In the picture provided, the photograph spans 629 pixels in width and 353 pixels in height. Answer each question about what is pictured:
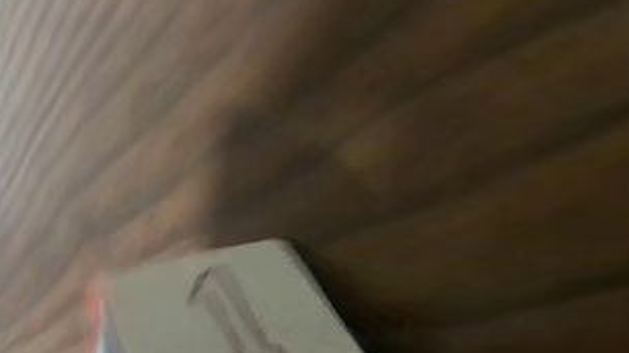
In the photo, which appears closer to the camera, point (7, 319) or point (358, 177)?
point (358, 177)

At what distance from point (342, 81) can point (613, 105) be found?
0.109 feet

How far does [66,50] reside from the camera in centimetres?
14.2

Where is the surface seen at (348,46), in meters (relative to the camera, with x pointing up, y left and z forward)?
(0.016, -0.004, 0.086)

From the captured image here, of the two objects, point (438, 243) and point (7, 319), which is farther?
point (7, 319)

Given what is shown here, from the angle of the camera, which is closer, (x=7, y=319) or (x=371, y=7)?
(x=371, y=7)

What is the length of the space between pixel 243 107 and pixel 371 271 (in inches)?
1.25

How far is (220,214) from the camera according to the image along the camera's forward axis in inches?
4.55

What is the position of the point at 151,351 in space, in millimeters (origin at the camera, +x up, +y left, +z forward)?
(-22, 21, 82)

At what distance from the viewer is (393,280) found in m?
0.091

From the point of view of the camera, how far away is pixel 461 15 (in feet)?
0.243

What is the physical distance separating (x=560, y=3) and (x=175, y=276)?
5.9 cm

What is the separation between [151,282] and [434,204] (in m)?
0.040

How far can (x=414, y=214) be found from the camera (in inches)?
3.37

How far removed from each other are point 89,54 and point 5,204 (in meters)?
0.088

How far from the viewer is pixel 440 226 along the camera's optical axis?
8.3 cm

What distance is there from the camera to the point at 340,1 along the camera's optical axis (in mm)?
85

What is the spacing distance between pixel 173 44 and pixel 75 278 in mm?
88

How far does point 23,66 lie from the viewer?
0.161 meters

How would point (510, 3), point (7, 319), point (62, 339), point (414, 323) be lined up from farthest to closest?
point (7, 319) > point (62, 339) > point (414, 323) > point (510, 3)

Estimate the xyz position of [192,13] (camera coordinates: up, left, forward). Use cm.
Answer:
(2.7, 2.0, 10.7)

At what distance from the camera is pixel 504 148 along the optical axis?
7.4 cm

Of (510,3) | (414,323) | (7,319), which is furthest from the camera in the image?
(7,319)
